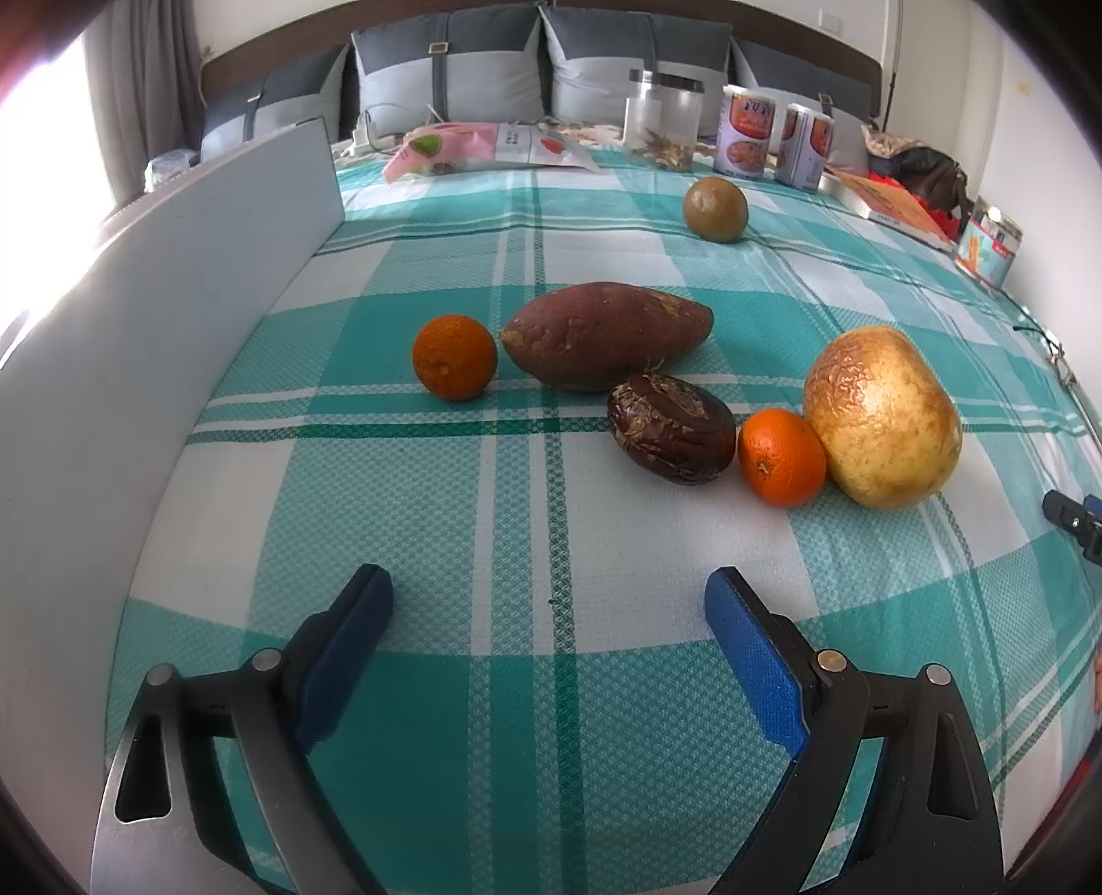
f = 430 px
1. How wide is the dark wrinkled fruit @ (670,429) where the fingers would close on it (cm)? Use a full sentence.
Measured across, the dark wrinkled fruit @ (670,429) comes to 4.4 centimetres.
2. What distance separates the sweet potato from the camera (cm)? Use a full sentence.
Seen from the camera, the sweet potato lies at a depth of 13.9 centimetres.
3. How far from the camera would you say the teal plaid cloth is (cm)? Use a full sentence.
Measured from the camera, the teal plaid cloth is 13.5 centimetres away.
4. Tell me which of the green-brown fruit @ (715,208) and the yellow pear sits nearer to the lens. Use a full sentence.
Between the green-brown fruit @ (715,208) and the yellow pear, the lens is nearest to the yellow pear.
